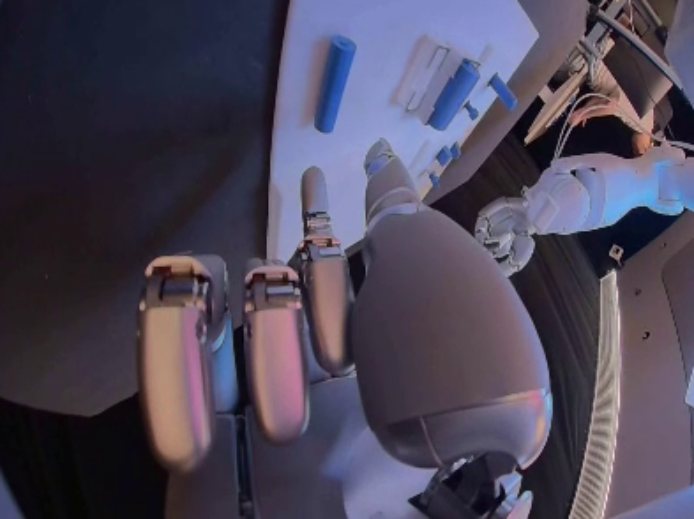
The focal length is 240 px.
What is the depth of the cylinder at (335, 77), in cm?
12.4
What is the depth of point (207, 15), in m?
0.069
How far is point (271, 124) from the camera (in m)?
0.137
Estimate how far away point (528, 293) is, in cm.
119.2
